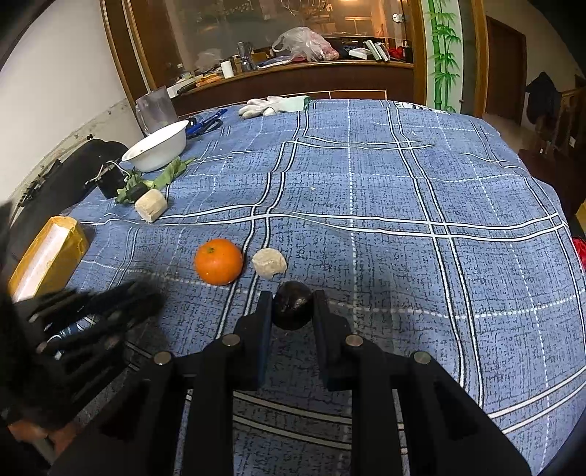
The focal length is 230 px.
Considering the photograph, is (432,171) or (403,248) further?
(432,171)

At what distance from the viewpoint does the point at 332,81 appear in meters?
0.62

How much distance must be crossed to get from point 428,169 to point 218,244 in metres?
0.23

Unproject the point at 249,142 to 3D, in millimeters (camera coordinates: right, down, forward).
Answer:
(-65, -160, 334)

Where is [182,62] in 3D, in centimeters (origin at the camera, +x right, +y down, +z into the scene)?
(-59.9, -100.1, 85.5)

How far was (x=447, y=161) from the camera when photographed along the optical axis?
0.704 feet

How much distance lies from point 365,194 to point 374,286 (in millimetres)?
100

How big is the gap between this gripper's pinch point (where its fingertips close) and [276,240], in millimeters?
66

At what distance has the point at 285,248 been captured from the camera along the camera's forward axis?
6.89 inches

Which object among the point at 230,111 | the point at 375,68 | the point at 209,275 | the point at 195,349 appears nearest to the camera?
the point at 195,349

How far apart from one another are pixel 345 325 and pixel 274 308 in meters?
0.04

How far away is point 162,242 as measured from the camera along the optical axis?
206mm

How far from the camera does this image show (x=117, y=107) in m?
0.99

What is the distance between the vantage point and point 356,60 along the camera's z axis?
0.54m

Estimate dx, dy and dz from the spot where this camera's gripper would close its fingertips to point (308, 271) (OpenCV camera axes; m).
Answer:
(0.012, -0.015, 0.028)

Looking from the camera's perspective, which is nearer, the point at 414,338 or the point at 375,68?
the point at 414,338

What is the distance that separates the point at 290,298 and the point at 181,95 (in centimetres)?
107.1

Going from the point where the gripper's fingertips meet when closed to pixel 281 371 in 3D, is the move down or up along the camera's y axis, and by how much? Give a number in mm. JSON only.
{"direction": "down", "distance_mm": 38}

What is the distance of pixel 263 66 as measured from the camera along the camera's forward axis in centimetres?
71.7

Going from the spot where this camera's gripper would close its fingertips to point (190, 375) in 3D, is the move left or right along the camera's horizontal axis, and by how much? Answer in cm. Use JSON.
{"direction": "left", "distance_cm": 3.4}

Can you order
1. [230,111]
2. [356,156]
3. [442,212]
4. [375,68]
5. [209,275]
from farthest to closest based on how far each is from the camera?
[375,68] > [230,111] > [356,156] > [442,212] > [209,275]

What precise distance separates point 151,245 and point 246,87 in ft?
2.54

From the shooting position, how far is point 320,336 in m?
0.08

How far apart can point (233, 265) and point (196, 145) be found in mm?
340

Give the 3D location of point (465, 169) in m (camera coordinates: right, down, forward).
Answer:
(0.209, -0.086, 0.198)

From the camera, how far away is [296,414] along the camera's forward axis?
0.10 metres

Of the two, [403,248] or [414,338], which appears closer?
[414,338]
